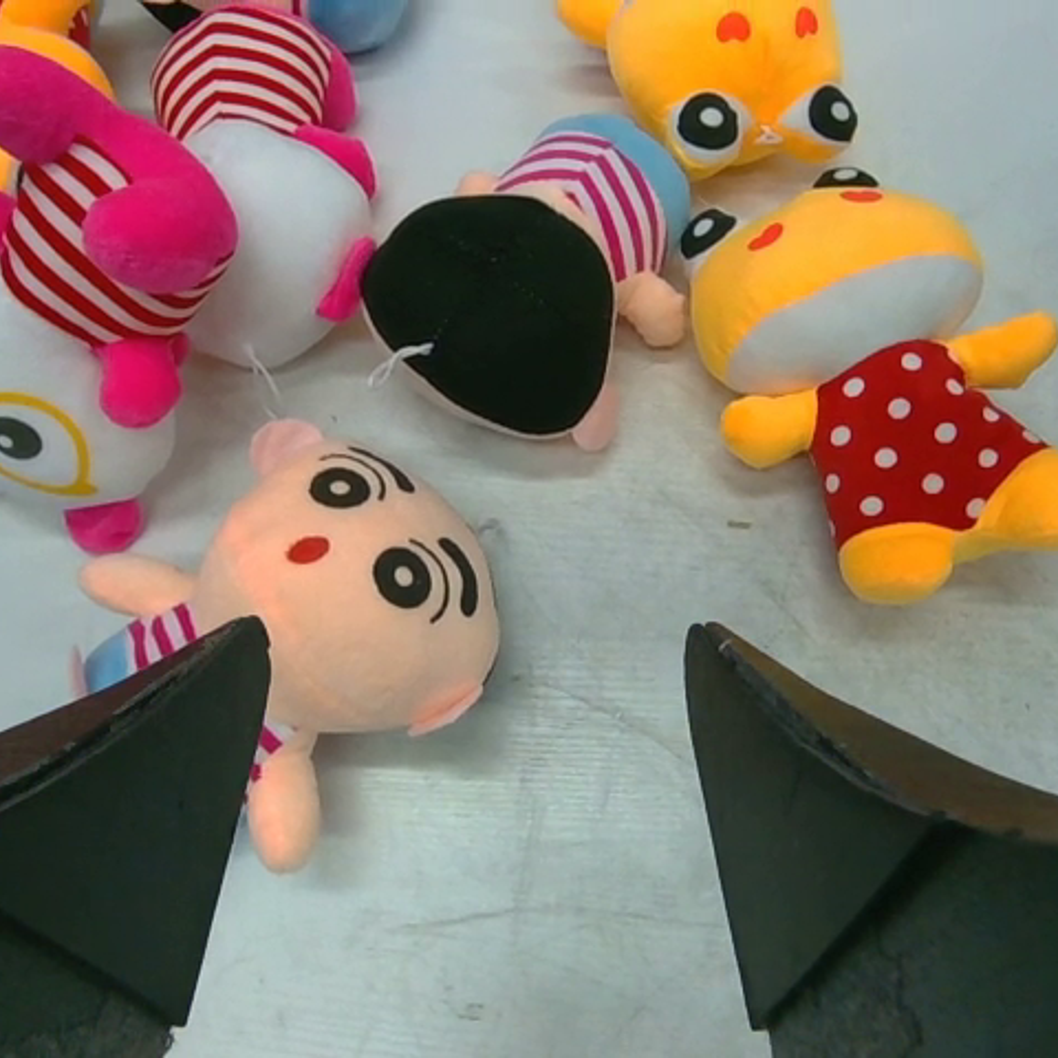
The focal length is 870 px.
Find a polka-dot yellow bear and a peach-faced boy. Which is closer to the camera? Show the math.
Polka-dot yellow bear: pixel (889, 375), depth ≈ 34.0 cm
Peach-faced boy: pixel (349, 585), depth ≈ 29.1 cm
Compare the depths: 29.1 < 34.0
Closer: peach-faced boy
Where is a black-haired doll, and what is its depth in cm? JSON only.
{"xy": [492, 298], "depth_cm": 33.8}
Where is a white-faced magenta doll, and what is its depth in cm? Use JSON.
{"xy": [51, 331], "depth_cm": 33.5}
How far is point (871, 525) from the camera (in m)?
0.34
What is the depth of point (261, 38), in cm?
42.0
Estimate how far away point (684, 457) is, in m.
0.41
